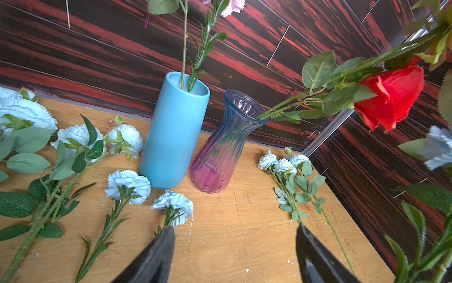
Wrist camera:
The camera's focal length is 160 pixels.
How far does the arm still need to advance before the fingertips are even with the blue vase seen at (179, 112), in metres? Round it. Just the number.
0.17

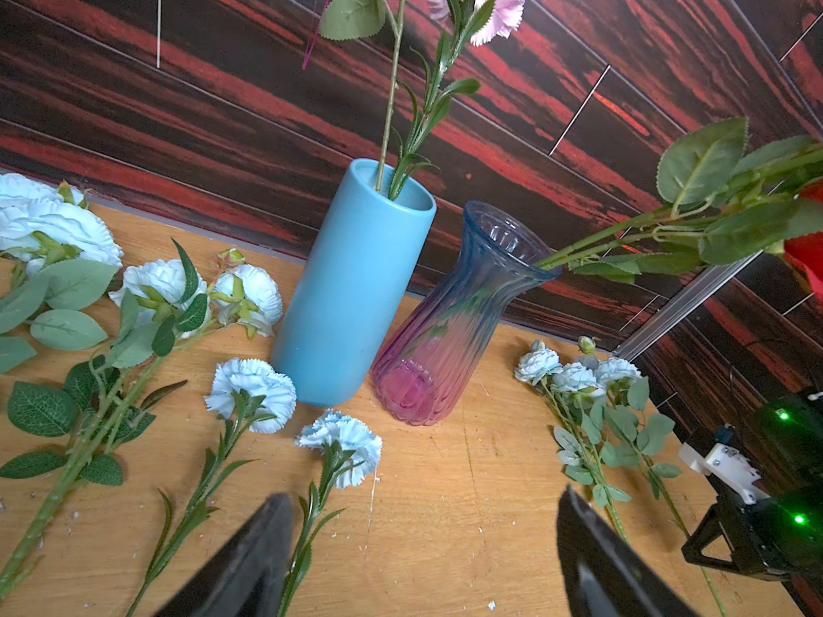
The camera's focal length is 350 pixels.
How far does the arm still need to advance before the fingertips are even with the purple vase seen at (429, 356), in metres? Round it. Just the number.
0.22

